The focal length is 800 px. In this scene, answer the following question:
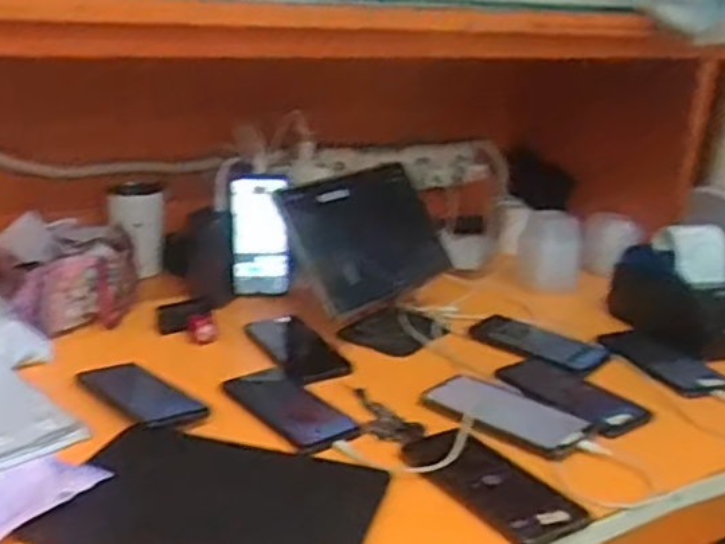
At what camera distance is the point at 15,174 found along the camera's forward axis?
1.058 m

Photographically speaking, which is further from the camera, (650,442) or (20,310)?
(20,310)

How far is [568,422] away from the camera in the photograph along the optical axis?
2.676ft

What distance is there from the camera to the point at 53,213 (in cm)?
109.2

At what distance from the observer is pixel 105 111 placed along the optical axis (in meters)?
1.336

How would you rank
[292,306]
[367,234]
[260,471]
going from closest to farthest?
1. [260,471]
2. [292,306]
3. [367,234]

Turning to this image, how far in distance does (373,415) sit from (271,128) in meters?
0.633

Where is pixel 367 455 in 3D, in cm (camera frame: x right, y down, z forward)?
(0.5, 16.9, 73.8)

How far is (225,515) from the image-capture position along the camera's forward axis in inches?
30.64

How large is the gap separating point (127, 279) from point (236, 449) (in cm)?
39.1

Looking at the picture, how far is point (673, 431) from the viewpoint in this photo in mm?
819

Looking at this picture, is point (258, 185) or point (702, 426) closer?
point (702, 426)

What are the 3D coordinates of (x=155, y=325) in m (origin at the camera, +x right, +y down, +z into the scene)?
(-0.265, 0.068, 1.017)

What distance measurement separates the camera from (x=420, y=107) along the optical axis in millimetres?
1342

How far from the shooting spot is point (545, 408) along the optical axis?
0.836 meters

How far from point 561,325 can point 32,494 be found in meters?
0.743

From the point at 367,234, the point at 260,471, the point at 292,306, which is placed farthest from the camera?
the point at 367,234

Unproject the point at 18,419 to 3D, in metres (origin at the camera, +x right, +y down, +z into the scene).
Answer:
(-0.325, 0.139, 0.748)

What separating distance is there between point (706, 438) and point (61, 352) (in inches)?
27.97

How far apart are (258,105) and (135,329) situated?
0.451 m

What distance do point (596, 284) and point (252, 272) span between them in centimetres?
50.7

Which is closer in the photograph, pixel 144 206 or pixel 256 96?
pixel 144 206

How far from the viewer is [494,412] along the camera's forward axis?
0.869 metres
